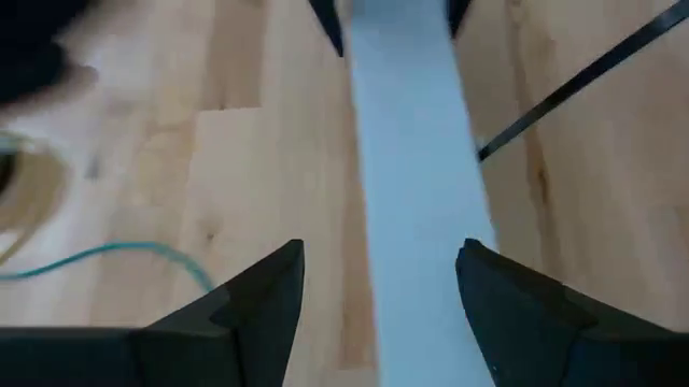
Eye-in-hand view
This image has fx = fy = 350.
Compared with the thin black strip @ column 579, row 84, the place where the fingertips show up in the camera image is lower.
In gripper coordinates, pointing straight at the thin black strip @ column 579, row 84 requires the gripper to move up.
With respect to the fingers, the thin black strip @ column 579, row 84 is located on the right.
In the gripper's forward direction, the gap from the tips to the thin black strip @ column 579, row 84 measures 133 millimetres.
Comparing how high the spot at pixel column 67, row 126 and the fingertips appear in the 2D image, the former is higher.
